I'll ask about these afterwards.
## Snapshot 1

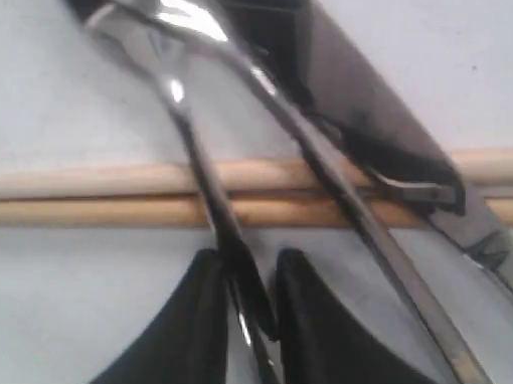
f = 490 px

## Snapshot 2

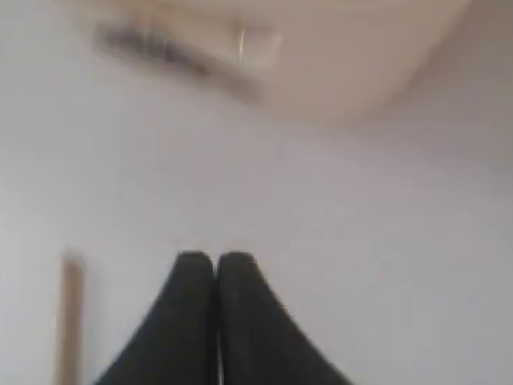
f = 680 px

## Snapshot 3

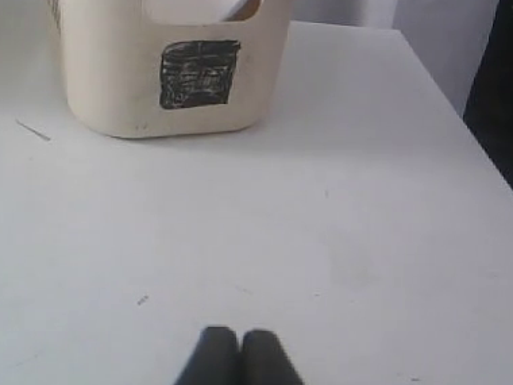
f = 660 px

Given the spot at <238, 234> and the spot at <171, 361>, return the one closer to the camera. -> the spot at <171, 361>
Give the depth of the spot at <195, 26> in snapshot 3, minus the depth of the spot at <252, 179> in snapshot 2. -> 13.6 cm
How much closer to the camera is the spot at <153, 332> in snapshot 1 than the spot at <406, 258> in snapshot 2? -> 19.7 cm
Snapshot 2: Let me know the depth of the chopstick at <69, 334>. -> 27.0 cm
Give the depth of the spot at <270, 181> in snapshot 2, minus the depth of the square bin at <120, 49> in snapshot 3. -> -14.1 cm
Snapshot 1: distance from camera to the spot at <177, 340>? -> 8.3 cm
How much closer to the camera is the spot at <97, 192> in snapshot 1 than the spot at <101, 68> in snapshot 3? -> 33.3 cm
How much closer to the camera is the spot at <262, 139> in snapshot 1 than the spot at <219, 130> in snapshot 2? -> 18.4 cm
